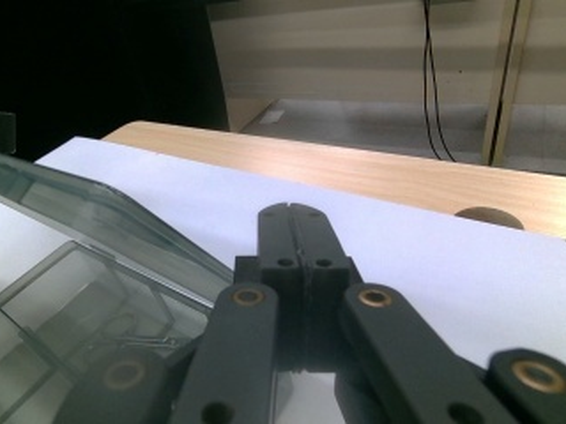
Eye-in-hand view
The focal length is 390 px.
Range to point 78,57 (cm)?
The camera is separated from point 78,57 by 88.9 centimeters.
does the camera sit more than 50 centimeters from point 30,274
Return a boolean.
false
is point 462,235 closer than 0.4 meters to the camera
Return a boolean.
true
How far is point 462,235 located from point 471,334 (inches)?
As the crow flies, point 462,235 to point 471,334 is 3.1 inches.
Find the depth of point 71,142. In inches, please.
In this image, the depth of point 71,142 is roughly 21.5 inches.
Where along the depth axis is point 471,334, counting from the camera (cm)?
Point 471,334 sits 21.6 centimeters from the camera.
